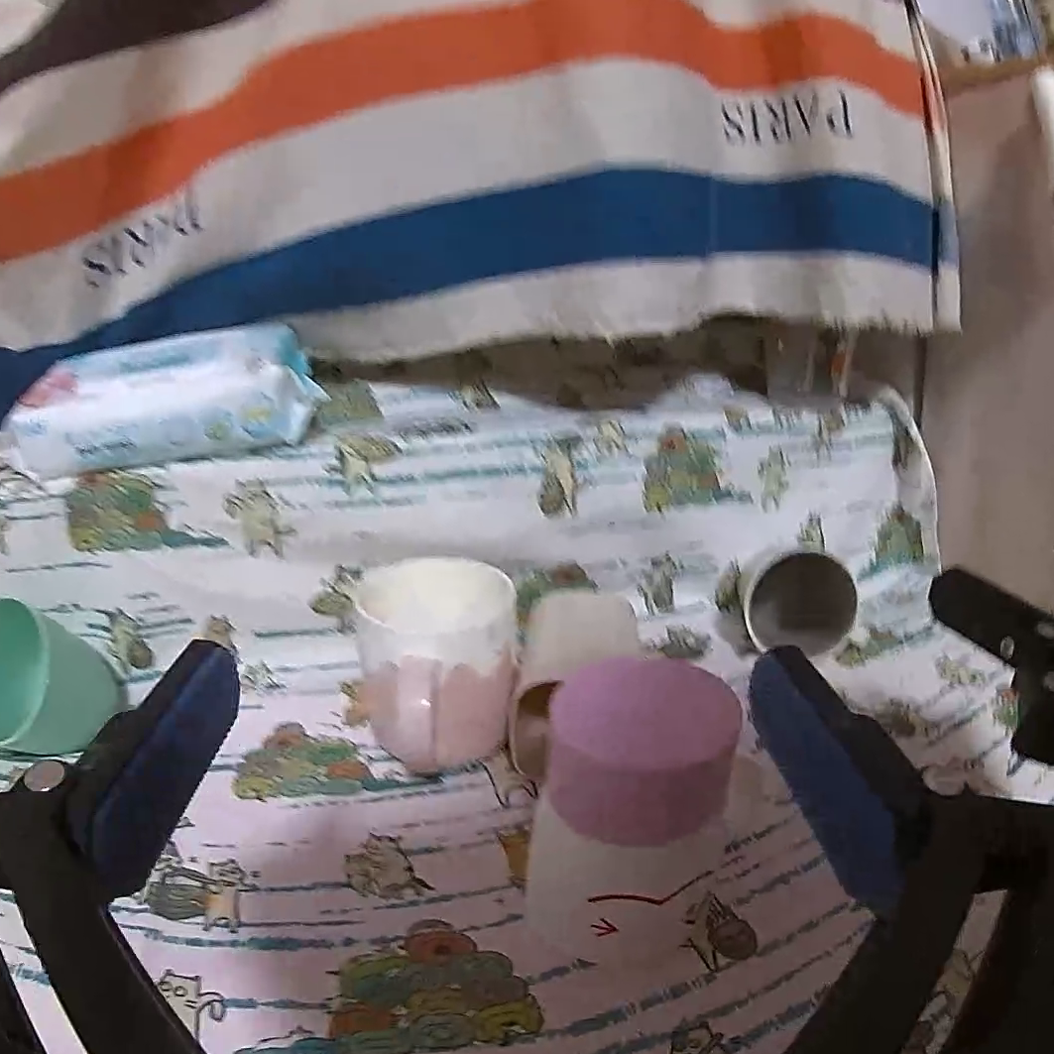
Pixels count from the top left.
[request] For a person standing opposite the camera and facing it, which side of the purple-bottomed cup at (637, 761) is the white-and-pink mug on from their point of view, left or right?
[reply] right
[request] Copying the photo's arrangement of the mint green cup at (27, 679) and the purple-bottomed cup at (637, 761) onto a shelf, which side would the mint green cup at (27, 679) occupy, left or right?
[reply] left
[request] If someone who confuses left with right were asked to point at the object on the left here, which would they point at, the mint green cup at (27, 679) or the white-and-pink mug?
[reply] the white-and-pink mug
